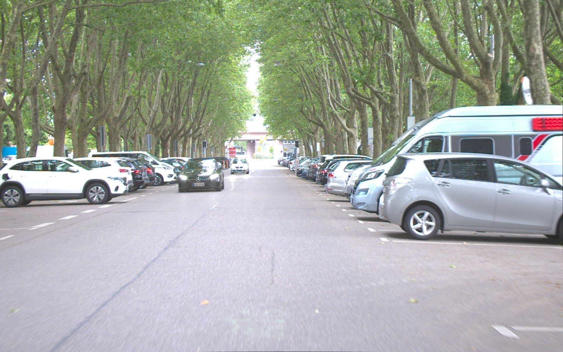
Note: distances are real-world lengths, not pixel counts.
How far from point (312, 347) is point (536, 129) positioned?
52.0ft

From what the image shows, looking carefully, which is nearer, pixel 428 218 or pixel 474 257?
pixel 474 257

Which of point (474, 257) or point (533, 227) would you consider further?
point (533, 227)

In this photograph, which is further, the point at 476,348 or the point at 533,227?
the point at 533,227

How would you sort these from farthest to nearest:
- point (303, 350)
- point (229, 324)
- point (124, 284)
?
point (124, 284) > point (229, 324) > point (303, 350)

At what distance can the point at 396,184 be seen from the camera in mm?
18596

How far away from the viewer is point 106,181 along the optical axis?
108 feet

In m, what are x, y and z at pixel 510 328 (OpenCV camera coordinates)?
(2.11, 1.42, 9.20)

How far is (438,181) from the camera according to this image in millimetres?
18163

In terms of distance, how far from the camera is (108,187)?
32634 mm

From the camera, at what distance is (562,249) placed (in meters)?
17.6

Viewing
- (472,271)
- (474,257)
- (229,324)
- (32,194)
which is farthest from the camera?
(32,194)

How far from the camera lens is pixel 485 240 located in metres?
18.8

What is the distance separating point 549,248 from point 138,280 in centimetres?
848

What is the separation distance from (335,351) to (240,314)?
76.0 inches

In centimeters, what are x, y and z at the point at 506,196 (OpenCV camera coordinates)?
(407, 42, 1806)

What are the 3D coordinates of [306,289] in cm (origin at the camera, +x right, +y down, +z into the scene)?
(32, 136, 1175)

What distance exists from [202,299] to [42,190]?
75.1 feet

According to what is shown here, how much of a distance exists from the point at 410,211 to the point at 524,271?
4369 mm

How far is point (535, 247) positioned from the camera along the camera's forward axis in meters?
17.7

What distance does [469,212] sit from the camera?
59.4 ft

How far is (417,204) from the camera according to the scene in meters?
18.1

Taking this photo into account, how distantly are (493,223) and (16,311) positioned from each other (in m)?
10.3
